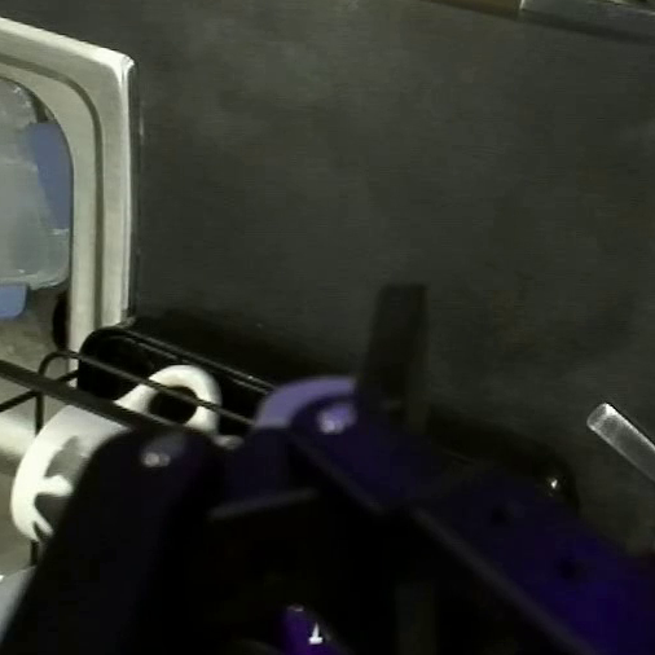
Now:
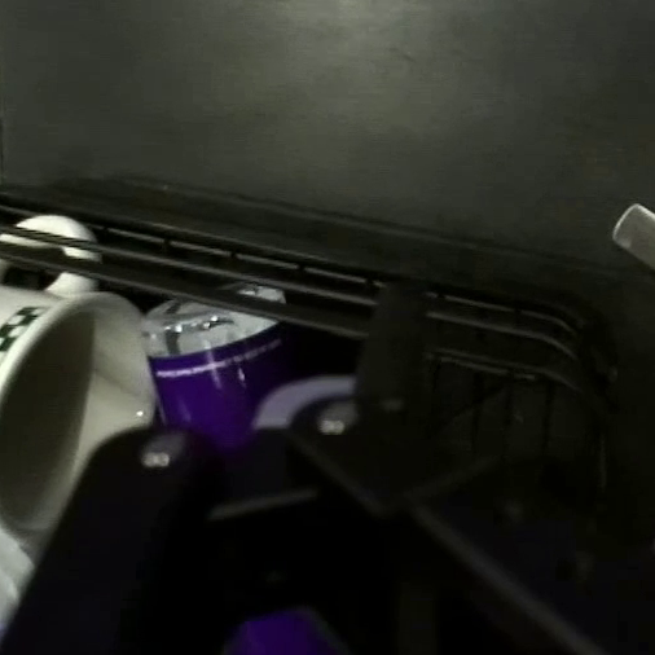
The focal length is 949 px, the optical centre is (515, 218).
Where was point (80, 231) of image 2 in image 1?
[211, 386]
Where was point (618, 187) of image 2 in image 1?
[594, 388]
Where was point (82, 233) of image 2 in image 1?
[213, 390]
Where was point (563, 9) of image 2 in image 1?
[568, 265]
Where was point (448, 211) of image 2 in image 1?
[470, 382]
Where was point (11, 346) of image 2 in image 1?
hidden
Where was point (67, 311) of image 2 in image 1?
hidden
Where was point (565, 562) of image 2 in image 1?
on the gripper
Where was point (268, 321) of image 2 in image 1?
hidden
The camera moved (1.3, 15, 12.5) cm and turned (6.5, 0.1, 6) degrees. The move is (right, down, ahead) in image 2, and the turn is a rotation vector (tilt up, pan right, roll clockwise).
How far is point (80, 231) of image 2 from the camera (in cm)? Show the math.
Match in image 1: (211, 386)
Lens distortion: small
Corrected for the turn = (211, 386) rotated by (-6.5, -0.1, -6) degrees = (226, 532)
Parallax in y = 532 - 231 = 301 px
Pixels from centre = 532 - 218 = 314 px
Depth = (focal length * move down - pixels from centre * move ahead) / parallax = (949 * 15 - 314 * 12.5) / 301 = (14235 - 3925) / 301 = 10310 / 301 = 34.3 cm
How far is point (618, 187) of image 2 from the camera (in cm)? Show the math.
Match in image 1: (594, 388)
Lens distortion: small
Corrected for the turn = (594, 388) rotated by (-6.5, -0.1, -6) degrees = (618, 492)
Parallax in y = 492 - 187 = 305 px
Pixels from centre = 492 - 218 = 274 px
Depth = (focal length * move down - pixels from centre * move ahead) / parallax = (949 * 15 - 274 * 12.5) / 305 = (14235 - 3425) / 305 = 10810 / 305 = 35.4 cm
